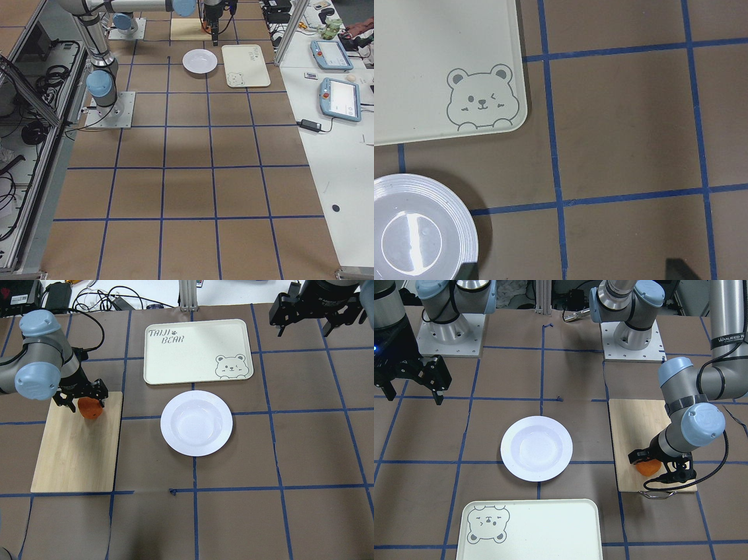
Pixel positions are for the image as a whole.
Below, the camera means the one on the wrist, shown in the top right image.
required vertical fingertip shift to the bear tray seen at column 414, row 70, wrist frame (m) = 0.158 up
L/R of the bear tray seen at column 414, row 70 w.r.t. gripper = left
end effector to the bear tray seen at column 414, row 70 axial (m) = 0.350
